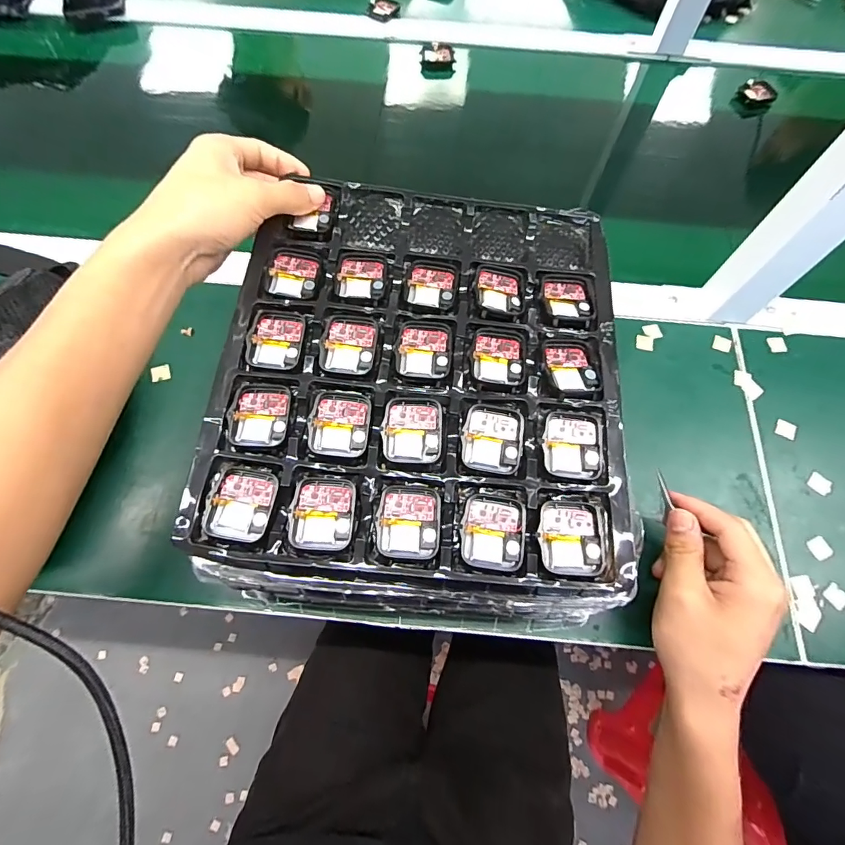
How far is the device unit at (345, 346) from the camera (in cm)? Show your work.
Edges: (320, 346), (376, 346)
Actual size ≈ 3.8 cm
Size in pixels = 376 − 320 = 56 px
Focal length ≈ 440 px
Distance from the camera = focal length × actual size ÷ size in pixels = 440 × 3.8 ÷ 56 = 29.9 cm
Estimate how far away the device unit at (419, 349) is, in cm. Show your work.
Edges: (395, 351), (450, 351)
Actual size ≈ 3.8 cm
Size in pixels = 450 − 395 = 55 px
Distance from the camera = focal length × actual size ÷ size in pixels = 440 × 3.8 ÷ 55 = 30.4 cm
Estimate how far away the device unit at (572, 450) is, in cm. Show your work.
Edges: (572, 415), (572, 479)
Actual size ≈ 4.1 cm
Size in pixels = 479 − 415 = 64 px
Distance from the camera = focal length × actual size ÷ size in pixels = 440 × 4.1 ÷ 64 = 28.2 cm
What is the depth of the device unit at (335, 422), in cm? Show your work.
Edges: (339, 394), (339, 457)
Actual size ≈ 4.1 cm
Size in pixels = 457 − 394 = 63 px
Distance from the camera = focal length × actual size ÷ size in pixels = 440 × 4.1 ÷ 63 = 28.6 cm
